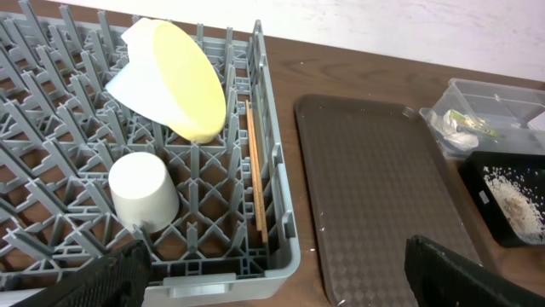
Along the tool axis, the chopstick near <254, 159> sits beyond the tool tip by thirty-two centimetres.
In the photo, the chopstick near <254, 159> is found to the left of the gripper.
